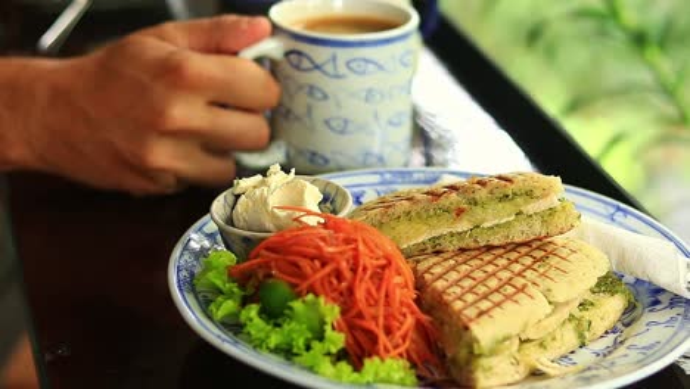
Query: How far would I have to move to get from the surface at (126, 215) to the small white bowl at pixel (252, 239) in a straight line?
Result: 6.4 inches
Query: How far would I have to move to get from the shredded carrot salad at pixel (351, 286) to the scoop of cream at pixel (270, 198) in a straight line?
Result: 3.0 inches
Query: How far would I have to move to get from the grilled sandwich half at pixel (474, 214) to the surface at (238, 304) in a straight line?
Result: 5.1 inches
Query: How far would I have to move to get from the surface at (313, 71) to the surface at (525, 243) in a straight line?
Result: 7.2 inches
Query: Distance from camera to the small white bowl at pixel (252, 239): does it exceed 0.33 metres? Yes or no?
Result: yes
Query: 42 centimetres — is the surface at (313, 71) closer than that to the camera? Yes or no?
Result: no
